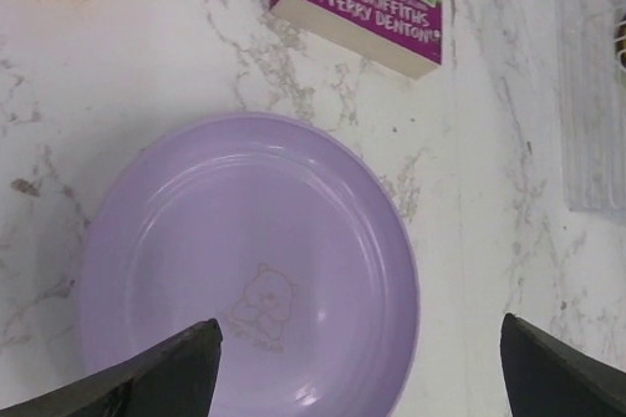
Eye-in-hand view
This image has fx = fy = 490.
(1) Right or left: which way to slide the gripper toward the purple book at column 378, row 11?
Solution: right
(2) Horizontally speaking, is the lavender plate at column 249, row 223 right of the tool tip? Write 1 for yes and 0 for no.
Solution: 0
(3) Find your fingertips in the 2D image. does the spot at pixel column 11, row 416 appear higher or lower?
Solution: lower
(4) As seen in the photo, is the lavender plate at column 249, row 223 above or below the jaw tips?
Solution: above
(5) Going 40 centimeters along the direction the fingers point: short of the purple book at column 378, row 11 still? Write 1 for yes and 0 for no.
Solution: 0
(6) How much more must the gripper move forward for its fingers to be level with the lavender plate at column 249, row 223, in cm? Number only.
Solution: 11.4
